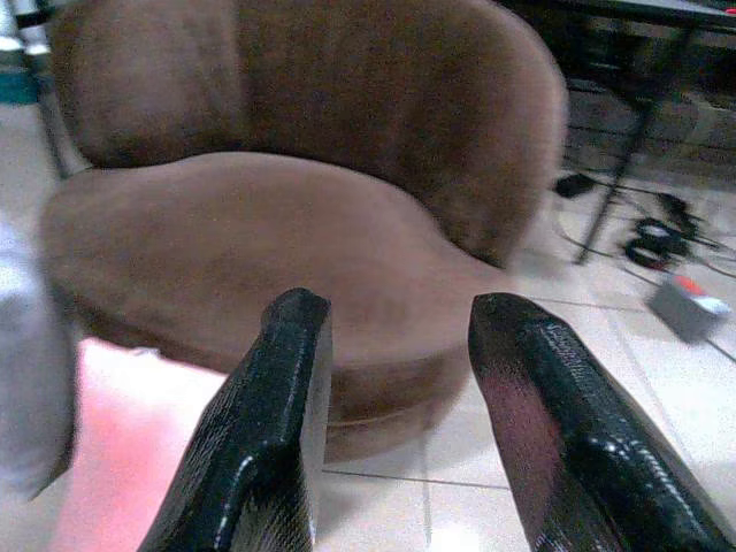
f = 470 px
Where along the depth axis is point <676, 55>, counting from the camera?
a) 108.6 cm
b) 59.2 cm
a)
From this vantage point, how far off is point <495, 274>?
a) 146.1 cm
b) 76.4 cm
b)
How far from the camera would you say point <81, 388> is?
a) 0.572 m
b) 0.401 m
a)
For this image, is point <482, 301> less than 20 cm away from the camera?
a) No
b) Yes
b)
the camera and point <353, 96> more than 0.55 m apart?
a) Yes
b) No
a)
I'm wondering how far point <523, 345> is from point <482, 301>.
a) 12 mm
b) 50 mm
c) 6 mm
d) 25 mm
d)
